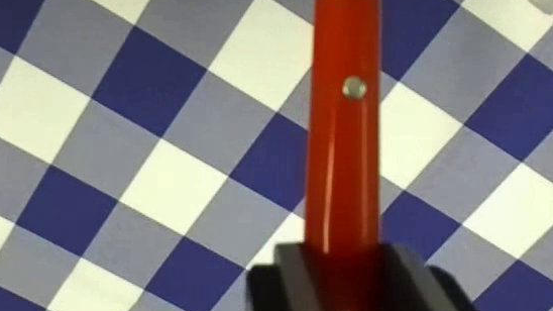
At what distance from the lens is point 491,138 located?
14.97 inches

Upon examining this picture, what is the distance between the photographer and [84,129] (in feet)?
1.197

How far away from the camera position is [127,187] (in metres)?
0.380

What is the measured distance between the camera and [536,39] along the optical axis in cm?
35.9

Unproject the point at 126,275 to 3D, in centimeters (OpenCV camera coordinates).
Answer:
(-8.4, 6.7, 40.5)

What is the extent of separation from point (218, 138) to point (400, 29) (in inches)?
3.94

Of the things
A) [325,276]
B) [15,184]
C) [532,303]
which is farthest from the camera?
[532,303]

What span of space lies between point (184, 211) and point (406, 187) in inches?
4.57

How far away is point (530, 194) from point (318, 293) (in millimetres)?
279

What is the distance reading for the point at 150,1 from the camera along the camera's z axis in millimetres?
340

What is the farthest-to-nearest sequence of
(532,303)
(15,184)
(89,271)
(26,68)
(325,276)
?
(532,303) > (89,271) > (15,184) > (26,68) > (325,276)

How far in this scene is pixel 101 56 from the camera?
1.145ft

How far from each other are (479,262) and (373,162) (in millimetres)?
269

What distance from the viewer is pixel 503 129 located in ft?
1.241

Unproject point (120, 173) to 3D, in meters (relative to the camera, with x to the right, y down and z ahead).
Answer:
(-0.081, 0.009, 0.377)

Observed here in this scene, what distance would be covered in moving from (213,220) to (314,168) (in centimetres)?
23.0

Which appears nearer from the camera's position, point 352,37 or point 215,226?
point 352,37

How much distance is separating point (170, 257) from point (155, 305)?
0.034m

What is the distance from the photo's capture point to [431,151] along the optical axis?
0.382 m

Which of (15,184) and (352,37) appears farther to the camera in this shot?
(15,184)

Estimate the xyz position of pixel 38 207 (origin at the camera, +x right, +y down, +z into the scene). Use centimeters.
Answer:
(-12.7, 2.8, 38.3)

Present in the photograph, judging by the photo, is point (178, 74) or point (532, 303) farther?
point (532, 303)

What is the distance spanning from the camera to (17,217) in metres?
0.385
